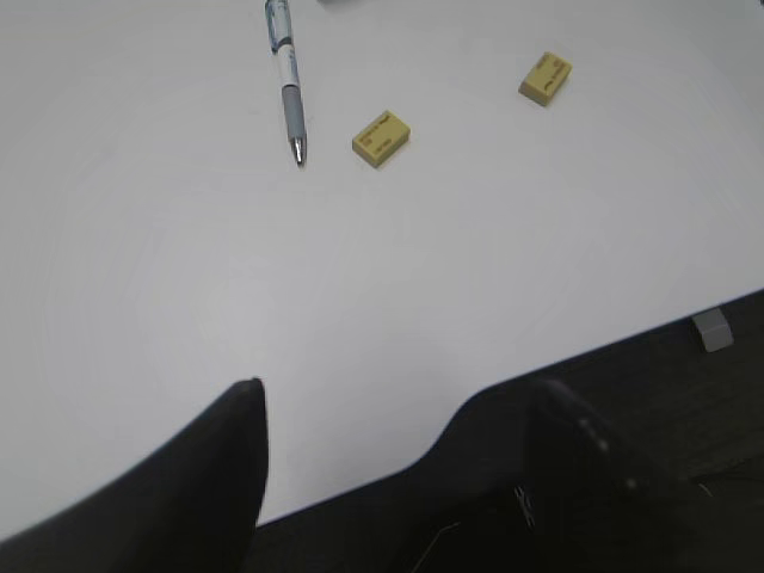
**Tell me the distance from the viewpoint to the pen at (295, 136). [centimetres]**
Around 36.2 centimetres.

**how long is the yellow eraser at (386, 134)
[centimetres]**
I'd say 3.3 centimetres.

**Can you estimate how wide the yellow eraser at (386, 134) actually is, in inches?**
About 0.9 inches, judging by the image.

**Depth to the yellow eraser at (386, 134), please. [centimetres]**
Roughly 36.2 centimetres from the viewpoint.

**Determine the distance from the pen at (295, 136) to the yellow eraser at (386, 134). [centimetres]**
Straight line: 5.6 centimetres.

